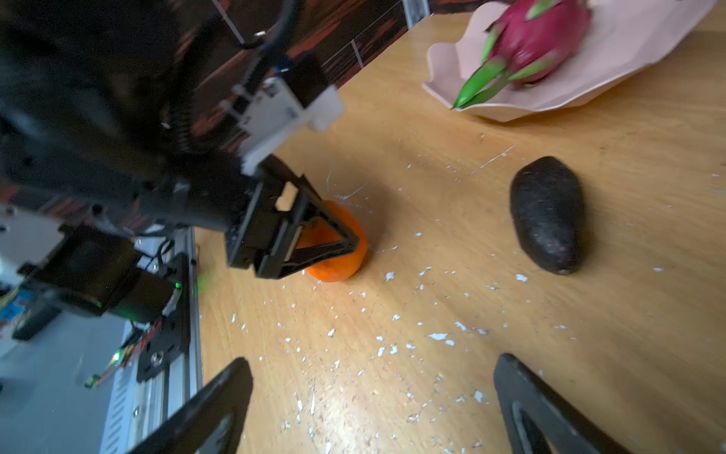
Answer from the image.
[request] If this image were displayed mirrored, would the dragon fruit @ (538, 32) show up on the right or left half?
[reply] left
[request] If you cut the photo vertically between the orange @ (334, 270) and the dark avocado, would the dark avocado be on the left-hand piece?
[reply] no
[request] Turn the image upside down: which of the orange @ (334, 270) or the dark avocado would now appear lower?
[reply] the dark avocado
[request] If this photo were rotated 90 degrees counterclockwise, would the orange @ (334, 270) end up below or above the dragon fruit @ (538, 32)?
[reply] below
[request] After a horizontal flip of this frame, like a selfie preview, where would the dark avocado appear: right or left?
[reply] left
